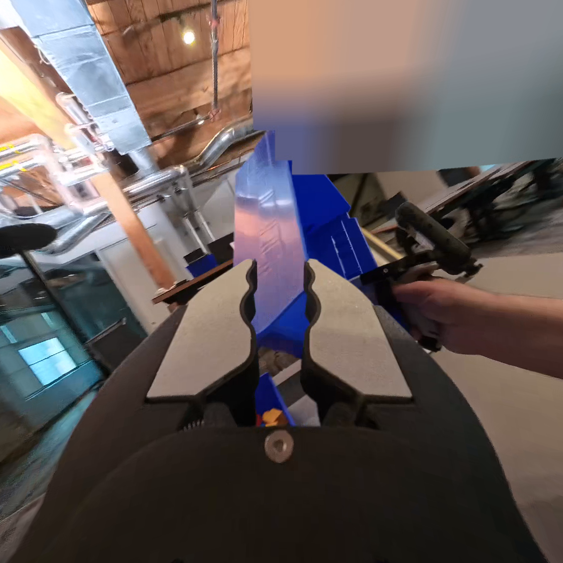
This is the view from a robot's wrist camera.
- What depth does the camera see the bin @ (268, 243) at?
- 19 cm
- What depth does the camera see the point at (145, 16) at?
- 210 cm
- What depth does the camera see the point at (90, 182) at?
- 283 cm
